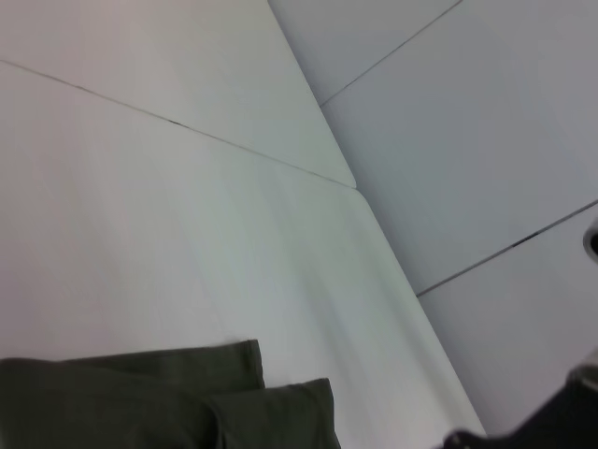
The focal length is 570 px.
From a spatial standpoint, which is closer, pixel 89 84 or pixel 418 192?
pixel 89 84

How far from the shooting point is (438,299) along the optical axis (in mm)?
899

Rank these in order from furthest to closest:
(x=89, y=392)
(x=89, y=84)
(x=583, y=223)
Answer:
(x=583, y=223) > (x=89, y=84) > (x=89, y=392)

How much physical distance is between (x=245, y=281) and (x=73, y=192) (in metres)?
0.175

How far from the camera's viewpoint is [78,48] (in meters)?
0.483

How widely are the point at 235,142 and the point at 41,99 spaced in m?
0.260

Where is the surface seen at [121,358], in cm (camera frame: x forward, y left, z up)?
(34.0, 10.1, -7.8)

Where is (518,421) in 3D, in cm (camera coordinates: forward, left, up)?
(83.1, -32.6, -28.0)

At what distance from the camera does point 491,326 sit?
33.87 inches

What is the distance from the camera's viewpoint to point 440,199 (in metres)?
0.906

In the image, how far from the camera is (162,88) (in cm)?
56.8

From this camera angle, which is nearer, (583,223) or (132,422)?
(132,422)

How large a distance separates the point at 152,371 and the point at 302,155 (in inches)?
19.86

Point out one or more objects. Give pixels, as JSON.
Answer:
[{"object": "shirt", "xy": [187, 402]}]

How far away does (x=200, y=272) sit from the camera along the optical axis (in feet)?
1.503

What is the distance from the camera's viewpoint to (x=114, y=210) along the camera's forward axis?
1.354 feet

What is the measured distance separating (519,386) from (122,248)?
2.176ft

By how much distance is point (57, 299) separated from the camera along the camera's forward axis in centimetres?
33.1
